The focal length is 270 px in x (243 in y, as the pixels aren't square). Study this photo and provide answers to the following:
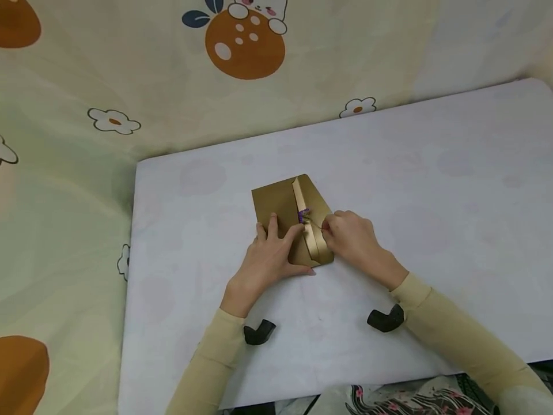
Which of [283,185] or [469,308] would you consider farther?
[283,185]

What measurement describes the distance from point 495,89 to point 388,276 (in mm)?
617

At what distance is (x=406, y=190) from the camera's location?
1.706 ft

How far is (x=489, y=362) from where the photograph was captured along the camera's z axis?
30.0cm

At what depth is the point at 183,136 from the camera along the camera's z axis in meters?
0.669

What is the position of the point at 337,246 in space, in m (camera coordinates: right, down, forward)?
(0.100, 0.071, 0.431)

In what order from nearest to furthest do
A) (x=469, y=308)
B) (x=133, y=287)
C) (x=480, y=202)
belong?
(x=469, y=308) < (x=480, y=202) < (x=133, y=287)

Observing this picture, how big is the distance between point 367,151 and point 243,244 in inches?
13.84

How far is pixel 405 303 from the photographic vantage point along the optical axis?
0.373m

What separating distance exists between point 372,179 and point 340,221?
176 mm

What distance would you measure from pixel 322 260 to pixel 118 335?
1.358ft

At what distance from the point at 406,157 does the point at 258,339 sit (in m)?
0.480

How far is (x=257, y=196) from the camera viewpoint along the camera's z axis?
60.5cm

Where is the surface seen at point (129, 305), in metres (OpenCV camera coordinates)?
(-0.292, 0.218, 0.581)

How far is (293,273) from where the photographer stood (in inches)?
19.33

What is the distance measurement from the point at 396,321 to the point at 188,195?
511 mm

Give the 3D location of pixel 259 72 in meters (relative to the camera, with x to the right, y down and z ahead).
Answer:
(-0.030, -0.278, 0.504)

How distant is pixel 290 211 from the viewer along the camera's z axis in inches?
22.03

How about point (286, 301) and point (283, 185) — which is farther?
point (283, 185)

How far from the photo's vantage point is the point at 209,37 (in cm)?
45.7

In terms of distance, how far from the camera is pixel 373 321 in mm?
401

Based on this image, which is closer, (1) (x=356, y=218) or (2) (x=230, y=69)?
(1) (x=356, y=218)

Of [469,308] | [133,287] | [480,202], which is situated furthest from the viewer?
[133,287]
